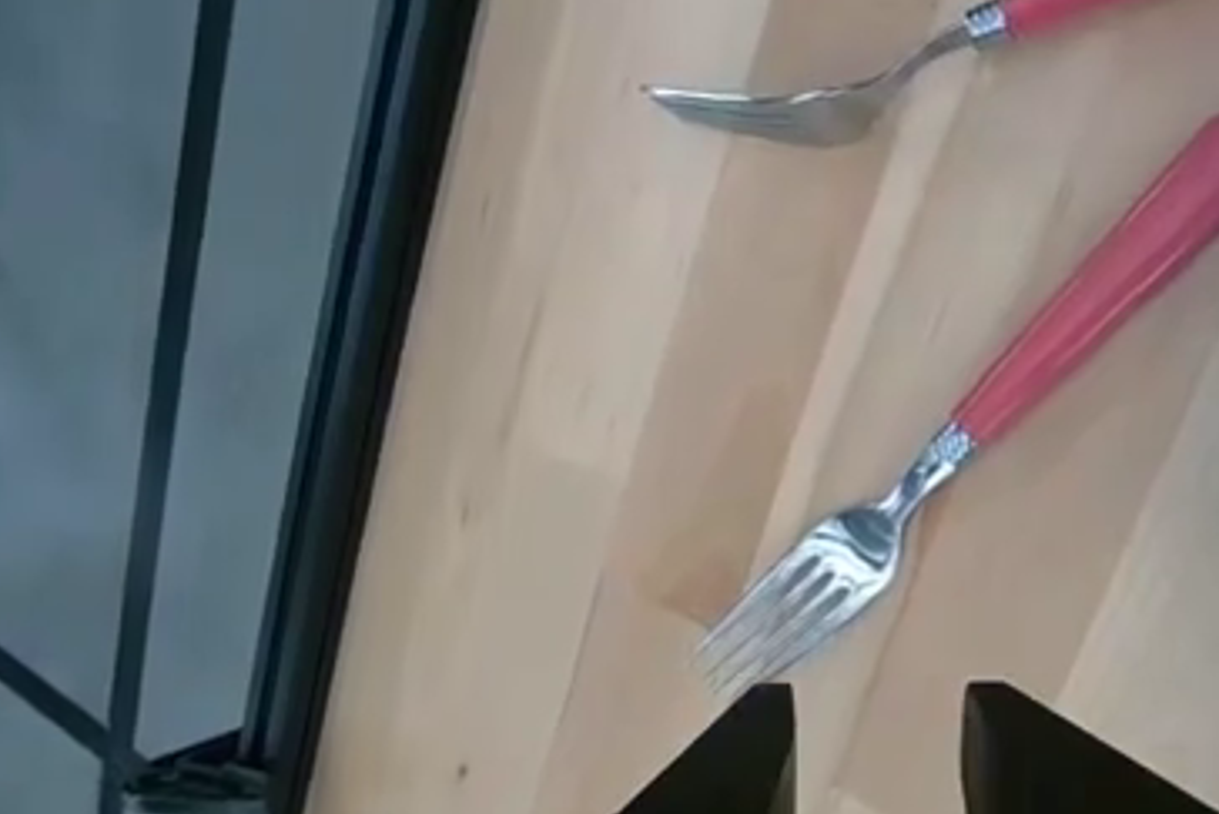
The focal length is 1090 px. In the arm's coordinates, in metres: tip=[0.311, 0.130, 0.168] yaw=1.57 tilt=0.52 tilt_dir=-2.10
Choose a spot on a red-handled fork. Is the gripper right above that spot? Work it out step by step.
Red-handled fork: pixel (1036, 360)
Spot straight below the gripper: (1137, 550)
Offset right in the image: about -0.024 m
Offset up in the image: about 0.047 m
Image right, in the arm's axes = (cos(yaw), sin(yaw)) = (cos(1.57), sin(1.57)) = (0.001, 1.000)
Image up, in the arm's axes = (-sin(yaw), cos(yaw)) = (-1.000, 0.001)
Move = offset right * image right + offset up * image up = -0.024 * (0.001, 1.000) + 0.047 * (-1.000, 0.001) = (-0.047, -0.024) m
New position = tip + move = (0.311, 0.130) + (-0.047, -0.024) = (0.264, 0.106) m
Distance to move = sqrt((-0.047)^2 + (-0.024)^2) = 0.053 m
Lined up (within 0.02 m)? 0.053 >= 0.02, so no
